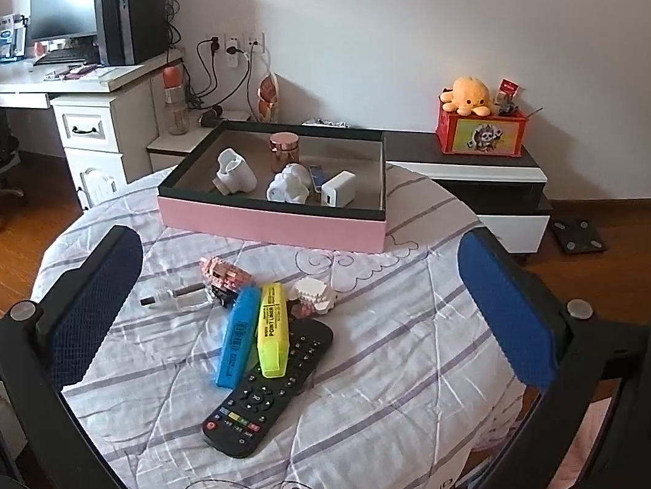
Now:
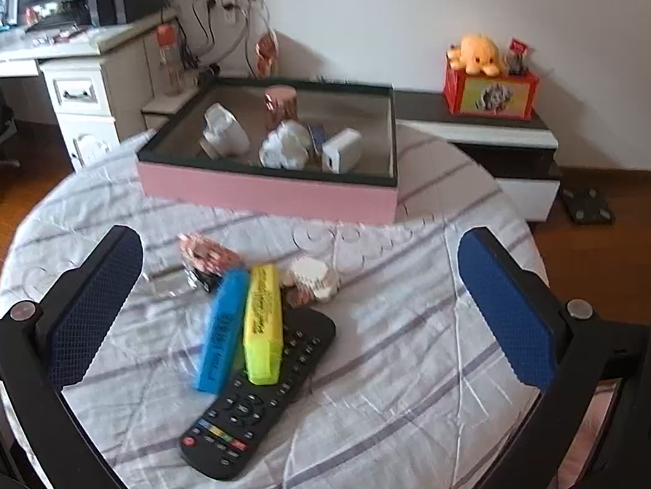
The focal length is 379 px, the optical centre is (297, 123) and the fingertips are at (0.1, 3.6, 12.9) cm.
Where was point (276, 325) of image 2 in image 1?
[284, 330]
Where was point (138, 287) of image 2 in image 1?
[162, 302]
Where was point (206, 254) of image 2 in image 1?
[224, 273]
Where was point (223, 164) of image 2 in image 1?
[233, 199]
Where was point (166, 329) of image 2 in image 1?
[189, 336]
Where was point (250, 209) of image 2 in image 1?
[258, 239]
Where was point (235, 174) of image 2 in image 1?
[244, 208]
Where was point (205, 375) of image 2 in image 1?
[223, 372]
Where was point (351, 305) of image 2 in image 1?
[346, 317]
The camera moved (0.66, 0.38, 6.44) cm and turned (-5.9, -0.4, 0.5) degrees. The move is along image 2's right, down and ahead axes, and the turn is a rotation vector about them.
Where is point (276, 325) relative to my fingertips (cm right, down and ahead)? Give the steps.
Match in image 1: (284, 330)
Lens distortion: too large to triangulate
Depth by eye ≈ 23.5 cm
Right of the camera ≈ -1.4 cm
Down from the camera ≈ 13.9 cm
Offset = (right, down, depth) − fingertips = (-1.4, 13.9, 23.5) − (0.1, 3.6, 12.9) = (-1.5, 10.3, 10.6) cm
Between the fingers? no
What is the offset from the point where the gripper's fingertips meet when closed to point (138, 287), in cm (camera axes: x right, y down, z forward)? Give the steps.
Match in image 1: (162, 302)
Lens distortion: too large to triangulate
Depth by eye ≈ 28.8 cm
Right of the camera ≈ -13.9 cm
Down from the camera ≈ 14.3 cm
Offset = (right, down, depth) − fingertips = (-13.9, 14.3, 28.8) − (0.1, 3.6, 12.9) = (-14.0, 10.7, 15.9) cm
Between the fingers? no
